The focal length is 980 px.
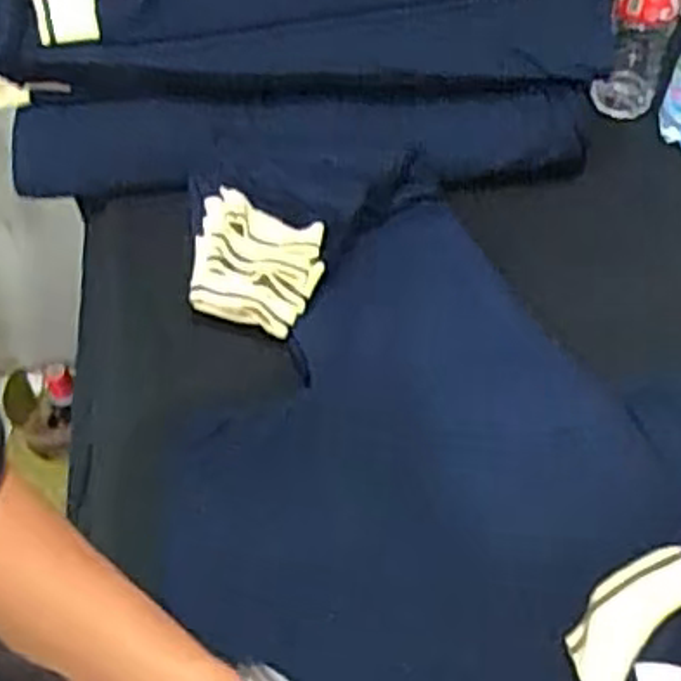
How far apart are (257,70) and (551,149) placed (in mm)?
287

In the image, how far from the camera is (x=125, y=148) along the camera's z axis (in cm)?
90.7

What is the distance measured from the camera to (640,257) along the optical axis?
991 millimetres

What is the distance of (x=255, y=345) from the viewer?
817mm

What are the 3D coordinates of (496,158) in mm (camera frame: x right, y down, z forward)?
(151, -176, 933)

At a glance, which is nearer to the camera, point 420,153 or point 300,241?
point 300,241

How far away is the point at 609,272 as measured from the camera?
38.44 inches

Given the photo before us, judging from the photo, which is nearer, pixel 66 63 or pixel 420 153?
pixel 66 63

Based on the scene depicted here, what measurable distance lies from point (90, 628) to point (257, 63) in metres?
0.567

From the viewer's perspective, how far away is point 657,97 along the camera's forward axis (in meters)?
1.003

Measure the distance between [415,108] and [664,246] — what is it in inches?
11.71

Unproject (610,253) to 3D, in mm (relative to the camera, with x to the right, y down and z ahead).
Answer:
(273, -88, 976)

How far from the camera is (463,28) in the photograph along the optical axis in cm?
86.7

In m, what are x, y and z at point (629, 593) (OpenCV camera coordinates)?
(0.192, 0.166, 0.654)

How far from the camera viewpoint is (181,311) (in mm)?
820

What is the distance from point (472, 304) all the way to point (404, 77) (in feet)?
0.720

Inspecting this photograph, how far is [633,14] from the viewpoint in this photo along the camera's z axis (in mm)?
920

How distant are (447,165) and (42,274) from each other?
776mm

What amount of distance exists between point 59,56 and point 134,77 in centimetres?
7.4

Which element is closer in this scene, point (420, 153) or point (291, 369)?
point (291, 369)

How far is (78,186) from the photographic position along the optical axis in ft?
3.014
